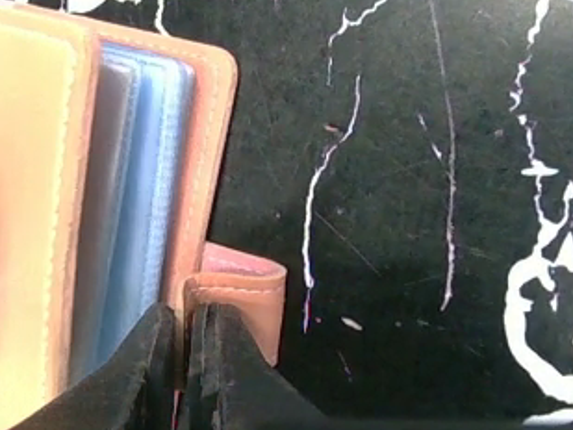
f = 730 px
[request] What depth does the camera see the point at (136,338) at?
[reply] 11.6 cm
[request] what is distance between the point at (555,277) and the point at (527,356)
[reply] 1.6 cm
[request] Distance of the point at (555,277) from camera < 28 cm?
[reply] yes
[request] Can you tell how far the point at (99,134) is from the camera?
[reply] 13.0 cm
[request] Where along the depth axis is the point at (331,367), counting from the camera?
[reply] 15.5 cm
[request] Estimate the distance between the camera and the point at (238,132).
[reply] 15.2 cm
[request] Are the camera and the point at (527,356) separated by more than 8.5 cm?
[reply] yes
